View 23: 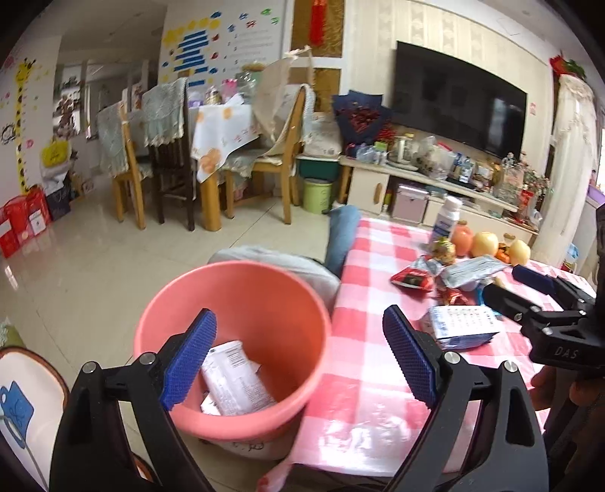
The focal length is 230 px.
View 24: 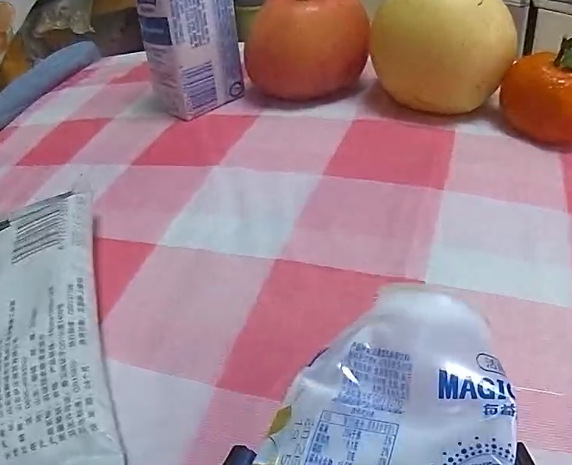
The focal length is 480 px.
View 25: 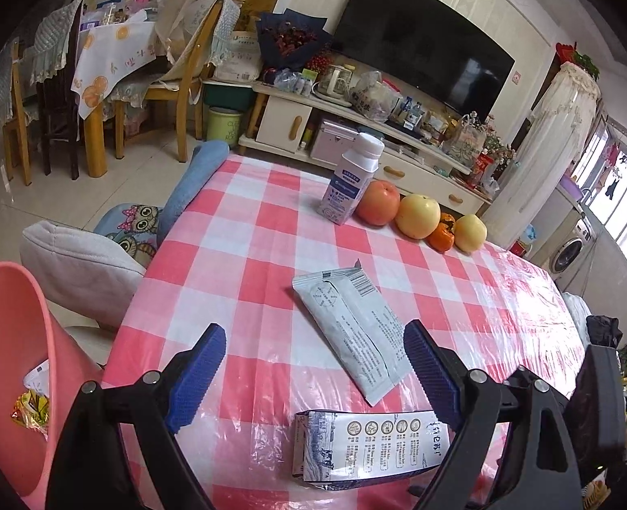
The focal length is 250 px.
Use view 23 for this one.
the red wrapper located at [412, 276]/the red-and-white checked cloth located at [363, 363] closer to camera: The red-and-white checked cloth.
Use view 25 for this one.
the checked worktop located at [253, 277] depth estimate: 255 millimetres.
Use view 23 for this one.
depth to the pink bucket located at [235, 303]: 328 millimetres.
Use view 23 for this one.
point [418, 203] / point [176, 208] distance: 1810 millimetres.
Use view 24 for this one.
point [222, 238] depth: 196 millimetres.
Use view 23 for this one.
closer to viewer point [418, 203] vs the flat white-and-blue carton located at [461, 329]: The flat white-and-blue carton located at [461, 329].
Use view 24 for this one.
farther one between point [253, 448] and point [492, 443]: Point [253, 448].
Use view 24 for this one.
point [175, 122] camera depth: 290 millimetres.
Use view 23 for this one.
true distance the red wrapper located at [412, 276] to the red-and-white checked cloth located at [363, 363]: 192 millimetres.
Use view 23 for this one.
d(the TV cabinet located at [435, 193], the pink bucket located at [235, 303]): 1560 millimetres.
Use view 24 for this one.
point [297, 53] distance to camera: 257 millimetres.
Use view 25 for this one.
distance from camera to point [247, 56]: 1049 millimetres.
